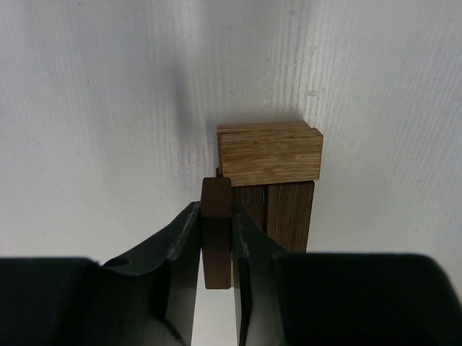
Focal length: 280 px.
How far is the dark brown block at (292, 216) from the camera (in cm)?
18.5
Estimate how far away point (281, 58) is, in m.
0.17
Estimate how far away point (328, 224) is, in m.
0.23
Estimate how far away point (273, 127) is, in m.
0.18
